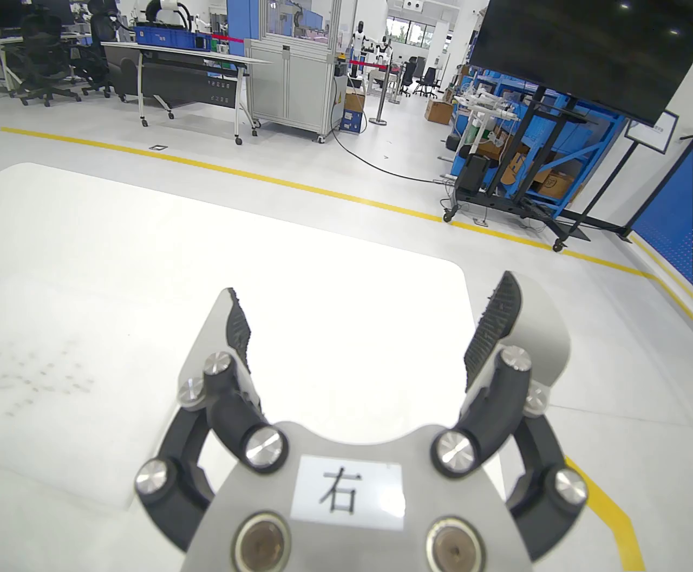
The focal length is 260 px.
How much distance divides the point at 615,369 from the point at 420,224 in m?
1.446

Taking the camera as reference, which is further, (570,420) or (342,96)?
(342,96)

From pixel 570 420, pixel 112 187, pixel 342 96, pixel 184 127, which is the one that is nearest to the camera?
pixel 112 187

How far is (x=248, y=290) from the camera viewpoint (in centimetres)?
36.7

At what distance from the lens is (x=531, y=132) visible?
2295 millimetres

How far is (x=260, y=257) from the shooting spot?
0.419 m

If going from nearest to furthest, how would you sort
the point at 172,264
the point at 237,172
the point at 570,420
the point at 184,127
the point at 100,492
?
1. the point at 100,492
2. the point at 172,264
3. the point at 570,420
4. the point at 237,172
5. the point at 184,127

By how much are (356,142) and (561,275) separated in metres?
2.701

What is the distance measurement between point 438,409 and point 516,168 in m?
2.942

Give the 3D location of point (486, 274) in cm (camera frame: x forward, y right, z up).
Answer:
(169.7, 87.3, -1.7)

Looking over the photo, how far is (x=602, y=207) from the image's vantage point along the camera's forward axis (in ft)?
8.185

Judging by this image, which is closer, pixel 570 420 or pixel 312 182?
pixel 570 420

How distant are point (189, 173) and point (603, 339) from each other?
3058 millimetres

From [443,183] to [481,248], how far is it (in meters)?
1.156

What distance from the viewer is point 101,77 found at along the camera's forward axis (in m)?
3.195

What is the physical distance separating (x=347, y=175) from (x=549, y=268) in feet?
6.093

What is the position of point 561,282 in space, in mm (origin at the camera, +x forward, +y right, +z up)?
(1774, 1444, -73)

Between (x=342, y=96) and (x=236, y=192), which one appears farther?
(x=342, y=96)

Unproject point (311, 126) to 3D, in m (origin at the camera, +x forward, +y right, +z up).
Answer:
(3.028, -0.496, 1.724)

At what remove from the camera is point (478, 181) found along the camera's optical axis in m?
2.186

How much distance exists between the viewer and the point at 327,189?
88.43 inches

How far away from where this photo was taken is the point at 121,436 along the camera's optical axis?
0.218 metres

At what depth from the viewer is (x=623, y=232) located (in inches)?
99.60
